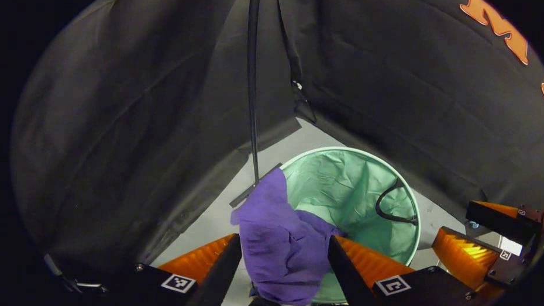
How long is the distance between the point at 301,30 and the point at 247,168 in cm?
49.5

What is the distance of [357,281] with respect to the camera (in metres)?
0.071

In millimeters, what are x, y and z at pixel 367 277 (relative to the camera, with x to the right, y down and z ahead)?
(50, 76, 69)

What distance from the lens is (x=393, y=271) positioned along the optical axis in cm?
6.8

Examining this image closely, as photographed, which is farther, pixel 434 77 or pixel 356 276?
pixel 434 77

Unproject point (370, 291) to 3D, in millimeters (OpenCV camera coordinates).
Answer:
(46, 76, 57)

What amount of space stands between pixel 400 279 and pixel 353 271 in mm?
31

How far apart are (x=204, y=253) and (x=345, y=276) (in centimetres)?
9.6

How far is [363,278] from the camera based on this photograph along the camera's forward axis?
6.9 cm

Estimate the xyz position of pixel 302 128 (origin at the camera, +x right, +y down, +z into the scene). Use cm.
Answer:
(10.1, -9.5, 61.8)

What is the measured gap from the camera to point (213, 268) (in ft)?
0.285

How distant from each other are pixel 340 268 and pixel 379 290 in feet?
0.164

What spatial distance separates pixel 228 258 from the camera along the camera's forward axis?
0.110 metres

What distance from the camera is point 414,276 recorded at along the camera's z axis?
0.053 meters

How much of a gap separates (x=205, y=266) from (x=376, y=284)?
97mm

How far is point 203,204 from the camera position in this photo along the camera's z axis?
0.539 m

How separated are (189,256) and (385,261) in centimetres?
12.9

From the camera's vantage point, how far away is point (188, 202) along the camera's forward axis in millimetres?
528

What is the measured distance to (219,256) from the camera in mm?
104
